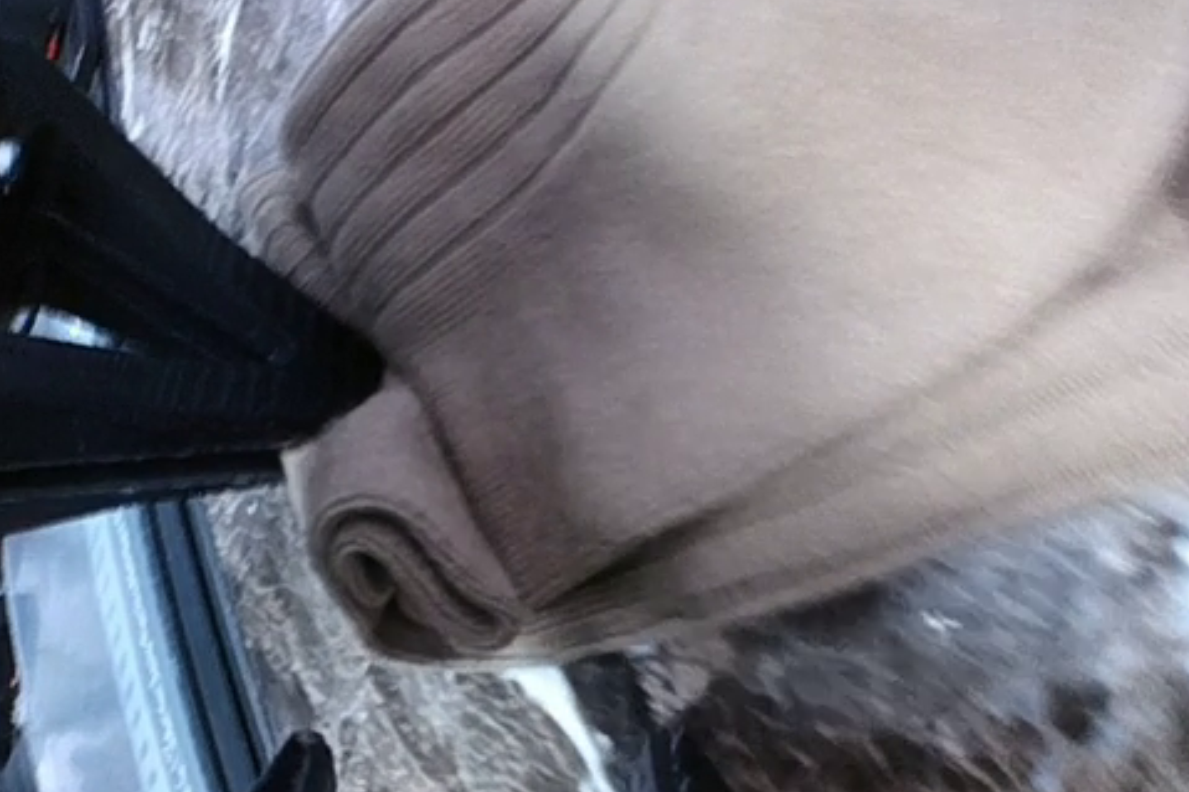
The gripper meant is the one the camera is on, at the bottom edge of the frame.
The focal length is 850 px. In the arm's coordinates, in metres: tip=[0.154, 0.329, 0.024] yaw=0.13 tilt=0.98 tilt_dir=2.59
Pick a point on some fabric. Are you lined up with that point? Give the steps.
Fabric: pixel (763, 227)
Where the gripper would land if lowered straight down: (640, 730)
Gap right in the picture: about 0.020 m
Gap up in the picture: about 0.053 m
Picture right, in the arm's axes = (cos(yaw), sin(yaw)) = (cos(0.13), sin(0.13)) = (0.992, 0.130)
Picture up, in the arm's axes = (-sin(yaw), cos(yaw)) = (-0.130, 0.992)
Move = gap right * picture right + gap up * picture up = 0.020 * (0.992, 0.130) + 0.053 * (-0.130, 0.992) = (0.013, 0.055) m
New position = tip + move = (0.154, 0.329) + (0.013, 0.055) = (0.167, 0.384) m
Length of the move = sqrt(0.013^2 + 0.055^2) = 0.057 m
Lined up (within 0.02 m)? 0.057 >= 0.02, so no
